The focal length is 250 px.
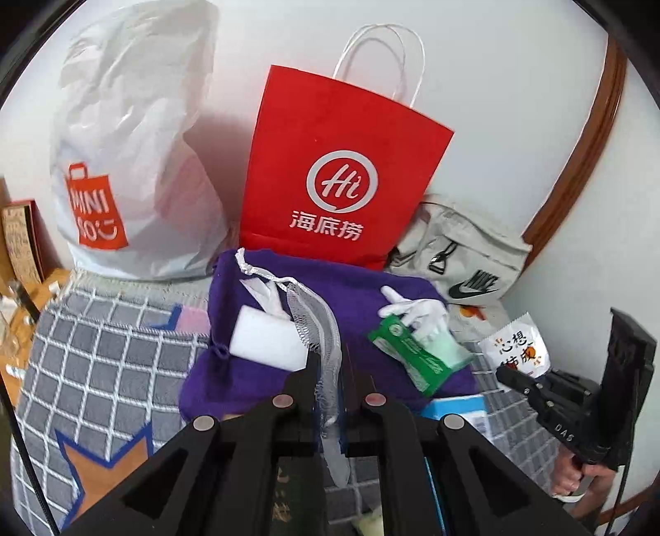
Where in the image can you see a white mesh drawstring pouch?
(319, 330)

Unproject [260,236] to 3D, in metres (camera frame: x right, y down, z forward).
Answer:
(-0.090, -0.069, 0.336)

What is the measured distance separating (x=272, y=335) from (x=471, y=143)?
18.61 inches

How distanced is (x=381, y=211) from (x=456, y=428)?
0.973 feet

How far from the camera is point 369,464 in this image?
222 mm

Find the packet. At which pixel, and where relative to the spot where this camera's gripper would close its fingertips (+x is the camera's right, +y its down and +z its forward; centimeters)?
(517, 344), offset (18.4, 2.1, 5.7)

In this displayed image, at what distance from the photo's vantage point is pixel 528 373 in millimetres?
174

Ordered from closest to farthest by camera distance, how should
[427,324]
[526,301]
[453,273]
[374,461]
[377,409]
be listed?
[377,409], [374,461], [427,324], [453,273], [526,301]

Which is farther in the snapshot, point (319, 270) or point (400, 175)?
point (319, 270)

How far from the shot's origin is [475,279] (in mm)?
414

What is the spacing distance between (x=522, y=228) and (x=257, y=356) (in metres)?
0.738

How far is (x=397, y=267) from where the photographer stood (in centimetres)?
44.8

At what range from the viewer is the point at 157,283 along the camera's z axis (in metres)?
0.282

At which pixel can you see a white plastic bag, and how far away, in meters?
(132, 161), 0.146 meters

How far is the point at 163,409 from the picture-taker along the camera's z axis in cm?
19.2

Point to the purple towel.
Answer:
[363, 288]

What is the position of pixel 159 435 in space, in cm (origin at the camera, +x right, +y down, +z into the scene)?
(-15.9, 14.2, 17.2)

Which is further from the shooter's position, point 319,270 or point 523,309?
point 523,309

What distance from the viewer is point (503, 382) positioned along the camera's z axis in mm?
188

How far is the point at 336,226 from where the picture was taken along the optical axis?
1.089 ft

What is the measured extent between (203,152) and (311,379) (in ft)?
1.243
